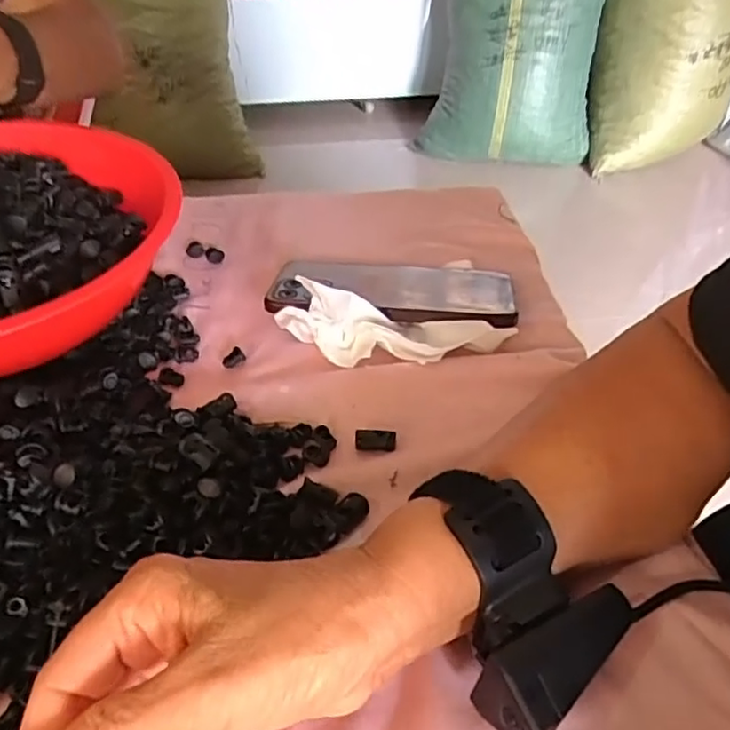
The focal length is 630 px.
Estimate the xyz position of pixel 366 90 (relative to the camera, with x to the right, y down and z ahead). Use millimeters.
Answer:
(8, -1033, 2435)

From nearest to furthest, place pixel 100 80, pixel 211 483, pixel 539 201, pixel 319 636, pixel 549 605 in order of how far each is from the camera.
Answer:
pixel 319 636 → pixel 549 605 → pixel 211 483 → pixel 100 80 → pixel 539 201

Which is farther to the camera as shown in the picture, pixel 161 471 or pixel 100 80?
pixel 100 80

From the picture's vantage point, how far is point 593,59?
1554mm

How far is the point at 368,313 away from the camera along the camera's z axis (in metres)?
0.392

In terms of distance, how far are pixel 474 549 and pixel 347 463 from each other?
0.120 meters

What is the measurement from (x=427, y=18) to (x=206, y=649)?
6.727ft

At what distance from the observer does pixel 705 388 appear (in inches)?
11.30

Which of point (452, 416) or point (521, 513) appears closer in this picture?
point (521, 513)

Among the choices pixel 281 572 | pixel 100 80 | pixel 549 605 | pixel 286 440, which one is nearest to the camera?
pixel 281 572

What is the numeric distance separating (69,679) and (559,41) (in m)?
1.642

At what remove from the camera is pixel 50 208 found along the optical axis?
380mm

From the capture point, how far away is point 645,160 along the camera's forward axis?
162.4cm

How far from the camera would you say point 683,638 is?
10.42 inches

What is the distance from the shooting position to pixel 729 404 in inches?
11.48

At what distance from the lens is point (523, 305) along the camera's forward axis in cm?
43.6

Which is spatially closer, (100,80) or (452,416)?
(452,416)

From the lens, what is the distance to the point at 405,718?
0.798 feet

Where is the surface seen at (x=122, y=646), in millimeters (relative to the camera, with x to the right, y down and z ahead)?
(-80, 93, 206)

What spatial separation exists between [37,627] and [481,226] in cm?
40.2

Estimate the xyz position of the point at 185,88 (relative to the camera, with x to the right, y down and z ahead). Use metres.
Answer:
(-0.404, -0.622, 1.464)

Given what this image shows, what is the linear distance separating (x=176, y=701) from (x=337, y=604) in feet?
0.182

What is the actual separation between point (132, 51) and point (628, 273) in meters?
1.310
